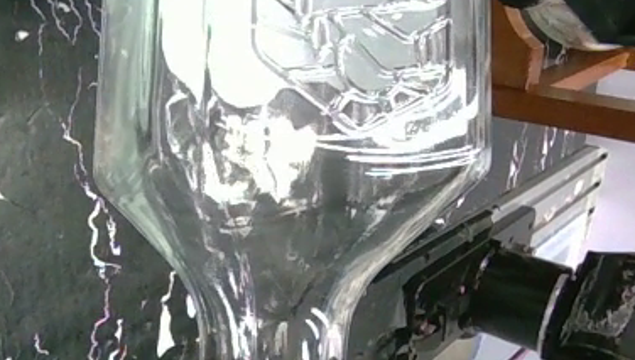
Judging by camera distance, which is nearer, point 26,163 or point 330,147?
point 330,147

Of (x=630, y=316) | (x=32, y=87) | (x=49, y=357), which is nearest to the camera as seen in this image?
(x=32, y=87)

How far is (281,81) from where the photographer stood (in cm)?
11.7

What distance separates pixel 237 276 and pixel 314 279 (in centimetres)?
1.3

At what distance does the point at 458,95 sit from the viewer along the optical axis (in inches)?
4.96

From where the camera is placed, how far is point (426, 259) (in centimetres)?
45.7

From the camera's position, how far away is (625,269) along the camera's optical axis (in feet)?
1.486

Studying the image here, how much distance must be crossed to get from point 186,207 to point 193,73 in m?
0.020

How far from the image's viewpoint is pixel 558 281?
0.478m

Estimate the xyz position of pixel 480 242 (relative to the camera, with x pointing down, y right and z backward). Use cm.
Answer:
(4.4, 11.2, -50.8)

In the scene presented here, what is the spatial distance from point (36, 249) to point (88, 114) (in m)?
0.043

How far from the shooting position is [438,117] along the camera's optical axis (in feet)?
0.408

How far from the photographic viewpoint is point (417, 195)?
0.123m

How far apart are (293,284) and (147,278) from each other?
0.492 feet

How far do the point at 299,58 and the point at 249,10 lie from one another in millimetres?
11

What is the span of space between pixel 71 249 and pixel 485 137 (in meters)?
0.144

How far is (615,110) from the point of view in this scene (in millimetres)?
376

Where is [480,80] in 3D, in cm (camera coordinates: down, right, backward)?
(-1.6, 2.7, -12.8)

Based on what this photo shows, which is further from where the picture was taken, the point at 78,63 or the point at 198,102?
the point at 78,63

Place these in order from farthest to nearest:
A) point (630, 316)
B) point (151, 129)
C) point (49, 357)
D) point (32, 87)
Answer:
point (630, 316), point (49, 357), point (32, 87), point (151, 129)

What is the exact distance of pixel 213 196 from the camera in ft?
0.374

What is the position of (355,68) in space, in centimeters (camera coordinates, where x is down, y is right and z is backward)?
(-1.7, 0.6, -12.0)

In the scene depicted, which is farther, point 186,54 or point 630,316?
point 630,316
